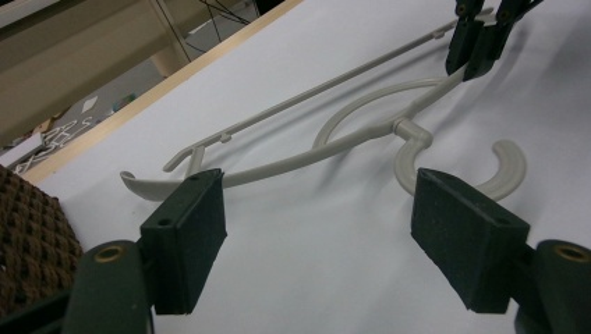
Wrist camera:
- point (25, 159) further than 50 inches from cam
= Yes.
- How much distance separates the camera from point (105, 38)? Answer in inches. Leave out the unit.
= 53.2
- For this image, is the camera closer to point (397, 269) or not, when compared with point (85, 127)?
= Yes.
- How far back from the lens is point (499, 244)? Answer in inches. Leave out the unit.
= 2.7
- Point (121, 155) — depth? Answer in inches. Leave out the unit.
= 13.4
- Estimate the distance that separates point (121, 155) and point (397, 269). Answer in inches. Leave out the unit.
= 12.3
- Work out how far point (247, 212) is from the camera's viewpoint. Answer in inches. Leave out the unit.
= 9.4
